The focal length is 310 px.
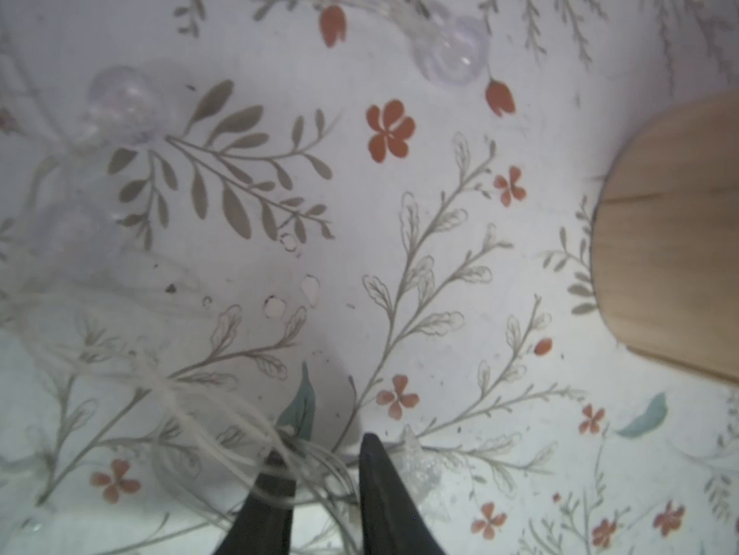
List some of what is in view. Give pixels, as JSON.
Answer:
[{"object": "string light", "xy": [178, 408]}]

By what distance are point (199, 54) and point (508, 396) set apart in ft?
0.455

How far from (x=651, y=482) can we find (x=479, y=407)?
0.088 m

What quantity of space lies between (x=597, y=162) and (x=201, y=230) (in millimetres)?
132

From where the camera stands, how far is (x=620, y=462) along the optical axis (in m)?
0.135

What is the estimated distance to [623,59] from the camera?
0.379 feet

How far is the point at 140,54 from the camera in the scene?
0.240 feet

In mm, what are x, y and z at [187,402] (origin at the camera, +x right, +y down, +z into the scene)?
(-53, 34, 85)

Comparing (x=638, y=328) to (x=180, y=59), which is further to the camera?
(x=638, y=328)

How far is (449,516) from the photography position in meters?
0.114

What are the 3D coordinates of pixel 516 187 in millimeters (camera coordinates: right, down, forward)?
(48, -28, 109)

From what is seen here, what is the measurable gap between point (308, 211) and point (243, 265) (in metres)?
0.024

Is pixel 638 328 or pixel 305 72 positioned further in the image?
pixel 638 328

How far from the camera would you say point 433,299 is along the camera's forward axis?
104mm

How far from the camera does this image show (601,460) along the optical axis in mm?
132

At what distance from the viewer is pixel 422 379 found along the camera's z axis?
10.6cm

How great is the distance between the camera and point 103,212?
2.92 inches

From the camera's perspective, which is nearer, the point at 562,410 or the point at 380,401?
the point at 380,401
